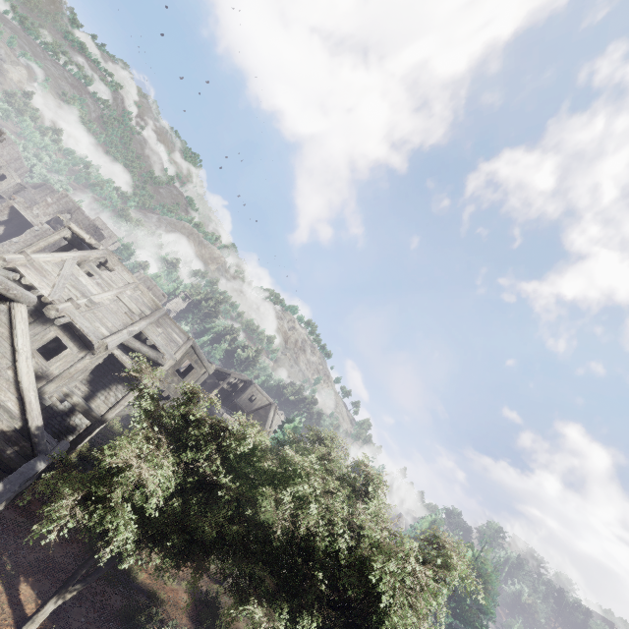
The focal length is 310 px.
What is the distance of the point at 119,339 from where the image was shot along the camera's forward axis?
46.4ft

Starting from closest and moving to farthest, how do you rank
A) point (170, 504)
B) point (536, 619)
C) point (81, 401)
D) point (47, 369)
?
point (170, 504), point (47, 369), point (81, 401), point (536, 619)

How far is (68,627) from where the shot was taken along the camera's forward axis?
29.9 ft

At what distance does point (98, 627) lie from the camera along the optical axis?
962 centimetres

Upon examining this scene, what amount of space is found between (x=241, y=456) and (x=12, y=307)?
28.5 ft

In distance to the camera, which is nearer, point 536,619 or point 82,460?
point 82,460

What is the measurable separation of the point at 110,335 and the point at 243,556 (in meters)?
10.5

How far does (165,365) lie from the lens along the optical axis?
672 inches

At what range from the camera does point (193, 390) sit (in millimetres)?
9852

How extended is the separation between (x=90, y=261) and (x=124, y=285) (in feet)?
7.45

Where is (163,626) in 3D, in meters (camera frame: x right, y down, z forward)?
(-5.53, 11.44, 11.53)

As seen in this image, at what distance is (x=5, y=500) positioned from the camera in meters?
7.93

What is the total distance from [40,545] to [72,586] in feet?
12.6

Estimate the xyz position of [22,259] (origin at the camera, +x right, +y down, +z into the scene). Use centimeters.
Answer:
(-1182, -221, 1272)

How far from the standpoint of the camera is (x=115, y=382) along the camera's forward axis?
58.8ft

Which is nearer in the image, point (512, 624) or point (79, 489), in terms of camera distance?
point (79, 489)

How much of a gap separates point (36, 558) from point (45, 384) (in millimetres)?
6091

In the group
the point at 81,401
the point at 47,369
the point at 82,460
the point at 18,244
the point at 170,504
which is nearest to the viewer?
the point at 170,504

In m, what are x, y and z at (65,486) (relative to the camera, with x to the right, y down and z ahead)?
(-6.26, 4.34, 7.91)

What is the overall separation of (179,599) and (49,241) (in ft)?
62.2

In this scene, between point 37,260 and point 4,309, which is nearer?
point 4,309

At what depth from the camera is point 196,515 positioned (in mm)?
8180

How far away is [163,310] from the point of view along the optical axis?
18.8 metres
